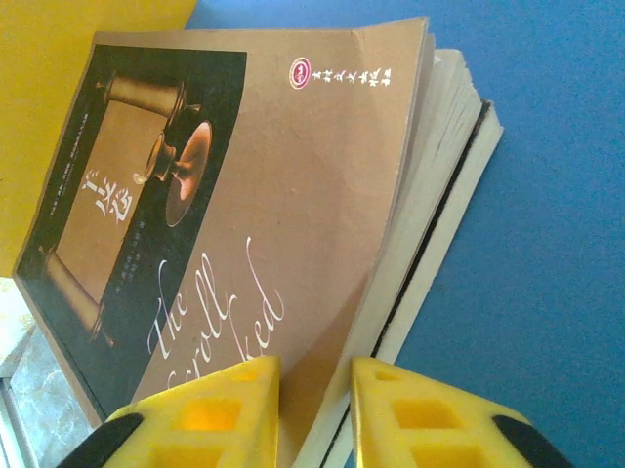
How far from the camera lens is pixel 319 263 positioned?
0.09m

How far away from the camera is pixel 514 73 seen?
4.35 inches

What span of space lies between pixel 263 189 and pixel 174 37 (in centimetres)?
9.0

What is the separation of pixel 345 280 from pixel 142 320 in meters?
0.08

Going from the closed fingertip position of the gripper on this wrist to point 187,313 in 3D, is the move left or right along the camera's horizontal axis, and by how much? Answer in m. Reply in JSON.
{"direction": "left", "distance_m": 0.040}

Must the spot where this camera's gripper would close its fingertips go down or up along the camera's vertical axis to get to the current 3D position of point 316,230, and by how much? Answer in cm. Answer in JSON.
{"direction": "up", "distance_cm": 3.5}

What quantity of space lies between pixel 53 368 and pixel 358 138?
592 mm

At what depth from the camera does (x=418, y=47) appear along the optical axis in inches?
2.93

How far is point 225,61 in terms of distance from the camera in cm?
12.3

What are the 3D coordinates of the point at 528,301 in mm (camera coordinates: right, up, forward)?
(52, -18, 94)

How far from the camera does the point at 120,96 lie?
175mm

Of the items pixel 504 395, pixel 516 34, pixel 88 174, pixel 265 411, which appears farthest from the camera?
pixel 88 174

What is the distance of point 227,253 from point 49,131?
16.3 cm

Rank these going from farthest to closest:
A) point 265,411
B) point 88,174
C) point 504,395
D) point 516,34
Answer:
point 88,174
point 516,34
point 504,395
point 265,411

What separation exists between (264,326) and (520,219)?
72mm

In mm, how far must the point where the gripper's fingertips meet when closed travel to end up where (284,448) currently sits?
18

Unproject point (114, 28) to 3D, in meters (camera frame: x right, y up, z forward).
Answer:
(-0.112, 0.112, 0.210)

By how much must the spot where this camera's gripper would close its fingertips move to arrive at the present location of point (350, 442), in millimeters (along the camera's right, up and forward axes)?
(8, -21, 7)

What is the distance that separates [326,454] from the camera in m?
0.10

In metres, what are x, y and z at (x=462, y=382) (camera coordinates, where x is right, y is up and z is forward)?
(0.037, -0.039, 0.097)

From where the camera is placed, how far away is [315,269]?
8.9cm

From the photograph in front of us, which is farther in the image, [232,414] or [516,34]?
[516,34]

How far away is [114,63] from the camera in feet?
0.61

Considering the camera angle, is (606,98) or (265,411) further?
(606,98)

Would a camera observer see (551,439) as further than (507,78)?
No

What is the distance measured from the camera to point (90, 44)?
204 millimetres

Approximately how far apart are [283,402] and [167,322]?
0.05 m
